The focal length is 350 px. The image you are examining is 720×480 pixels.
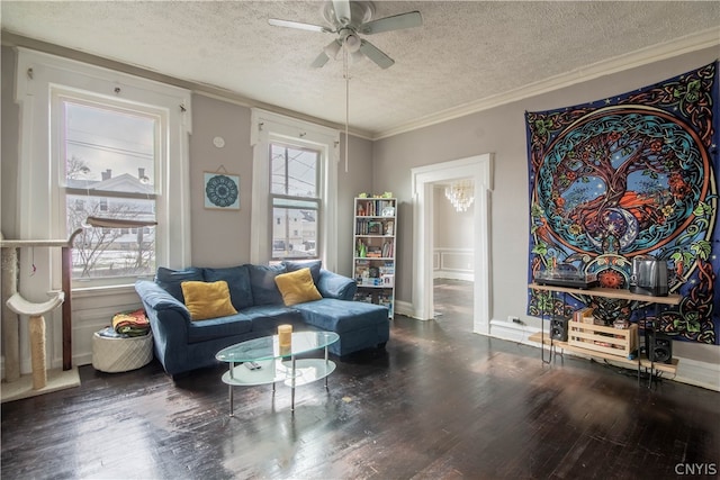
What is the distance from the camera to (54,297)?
9.93 feet

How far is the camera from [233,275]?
390cm

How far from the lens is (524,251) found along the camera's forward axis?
12.8ft

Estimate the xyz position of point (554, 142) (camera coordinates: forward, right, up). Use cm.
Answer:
(365, 203, 102)

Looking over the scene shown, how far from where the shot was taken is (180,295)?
348 cm

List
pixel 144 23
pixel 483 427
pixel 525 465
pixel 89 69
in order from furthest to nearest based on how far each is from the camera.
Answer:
1. pixel 89 69
2. pixel 144 23
3. pixel 483 427
4. pixel 525 465

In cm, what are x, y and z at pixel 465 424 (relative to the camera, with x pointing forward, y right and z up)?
(227, 68, -120)

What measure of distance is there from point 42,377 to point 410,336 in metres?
3.41

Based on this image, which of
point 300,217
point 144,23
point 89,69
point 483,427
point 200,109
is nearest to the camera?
point 483,427

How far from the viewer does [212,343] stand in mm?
3115

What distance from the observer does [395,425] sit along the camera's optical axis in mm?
2252

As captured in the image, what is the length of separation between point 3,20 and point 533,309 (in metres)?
5.39

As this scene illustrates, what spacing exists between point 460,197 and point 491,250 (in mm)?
3959

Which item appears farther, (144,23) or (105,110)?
(105,110)

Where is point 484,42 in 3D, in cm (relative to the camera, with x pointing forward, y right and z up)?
(296, 105, 167)

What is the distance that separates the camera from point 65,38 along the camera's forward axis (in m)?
2.97

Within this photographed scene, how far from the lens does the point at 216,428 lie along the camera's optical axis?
2.19 m

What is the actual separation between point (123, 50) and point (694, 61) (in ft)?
16.1

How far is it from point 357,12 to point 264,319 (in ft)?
9.13

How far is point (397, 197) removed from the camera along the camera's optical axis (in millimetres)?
5367

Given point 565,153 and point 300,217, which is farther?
point 300,217

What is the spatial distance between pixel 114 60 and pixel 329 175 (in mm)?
2712
